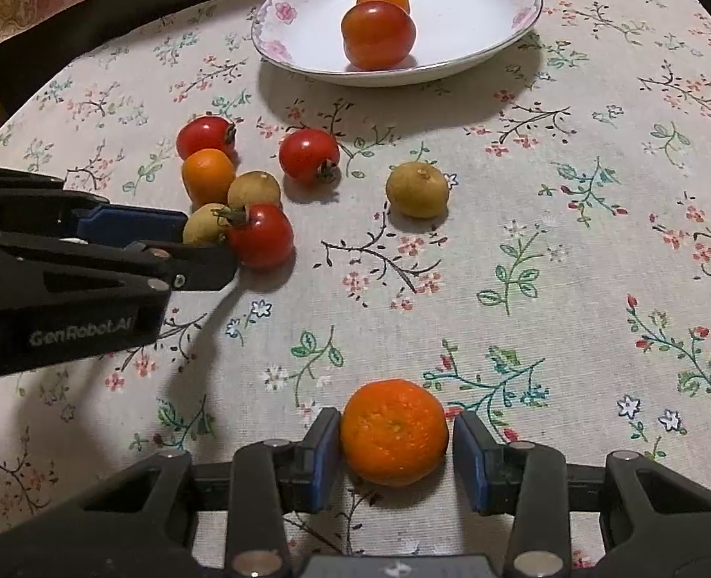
Q1. Please tell me the depth of the small orange at (394,433) as seen from the camera. Measure in millimeters.
A1. Approx. 127 millimetres.

Q2. Give me the depth of the flowered cloth at (618,263). Measure in millimeters.
A2. Approx. 182 millimetres.

Q3. What distance is the spot at (411,571) from the camera at? Measure in millimeters.
A3. Approx. 55 millimetres.

Q4. Let me know whether the spot at (642,55) is farther from the camera than 100 millimetres. Return a boolean.
A4. True

Q5. In this picture, how far from the camera is the spot at (164,184)? Measure in millimeters.
A5. Approx. 259 millimetres.

Q6. Measure how far the small orange at (394,433) and the spot at (149,267) are from each other. Measure in millimeters.
A6. Approx. 92 millimetres.

